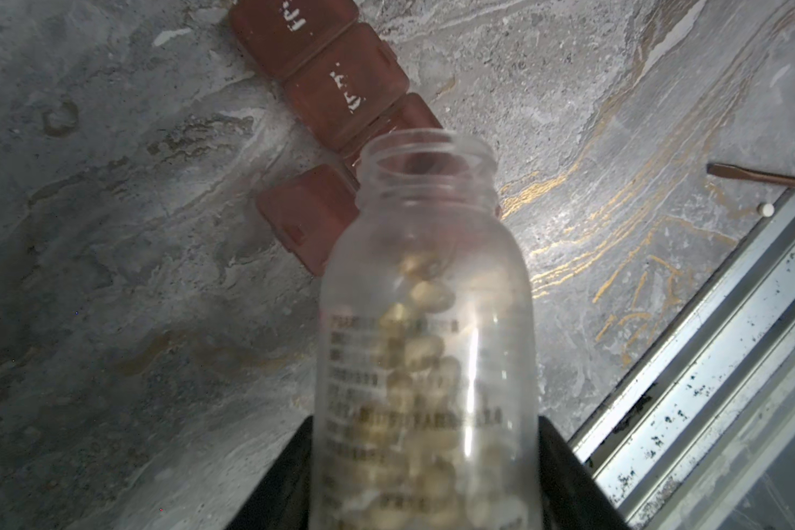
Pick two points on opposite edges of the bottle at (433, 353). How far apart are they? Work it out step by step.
True span ≈ 4.6 cm
Edge pixels: (318, 353), (534, 353)
Span in the image = 534 - 318 = 216 px
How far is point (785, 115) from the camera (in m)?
0.180
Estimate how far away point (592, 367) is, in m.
0.176
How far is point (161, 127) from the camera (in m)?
0.144
